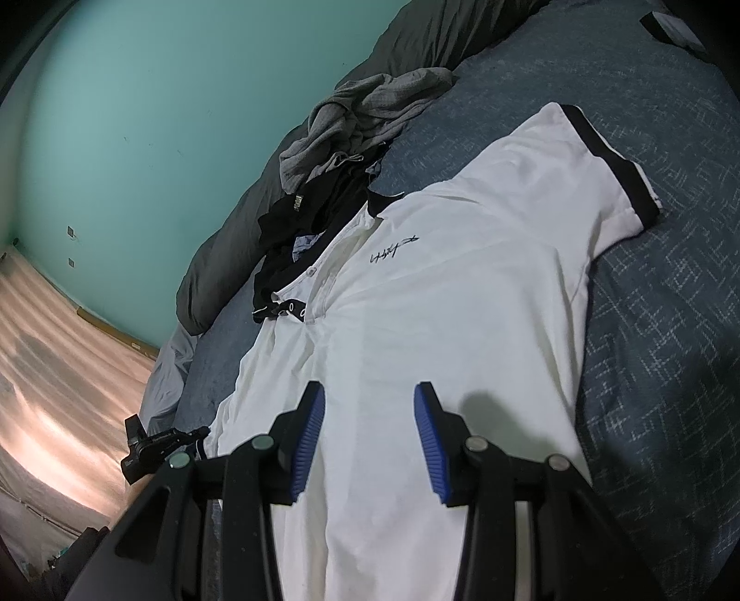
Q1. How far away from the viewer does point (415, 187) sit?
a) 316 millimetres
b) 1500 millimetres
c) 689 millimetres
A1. a) 316 millimetres

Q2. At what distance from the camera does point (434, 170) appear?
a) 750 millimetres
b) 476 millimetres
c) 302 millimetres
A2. c) 302 millimetres

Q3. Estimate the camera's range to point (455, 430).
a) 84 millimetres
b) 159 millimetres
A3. a) 84 millimetres

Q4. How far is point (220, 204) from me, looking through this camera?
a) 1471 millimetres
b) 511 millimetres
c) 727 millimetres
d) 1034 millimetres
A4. d) 1034 millimetres

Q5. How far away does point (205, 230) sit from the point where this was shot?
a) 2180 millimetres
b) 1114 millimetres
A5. b) 1114 millimetres

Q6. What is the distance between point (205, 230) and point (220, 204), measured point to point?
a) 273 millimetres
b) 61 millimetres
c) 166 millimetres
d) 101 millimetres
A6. c) 166 millimetres

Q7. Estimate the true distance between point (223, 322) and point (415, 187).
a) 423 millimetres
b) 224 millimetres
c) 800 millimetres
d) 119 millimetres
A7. c) 800 millimetres

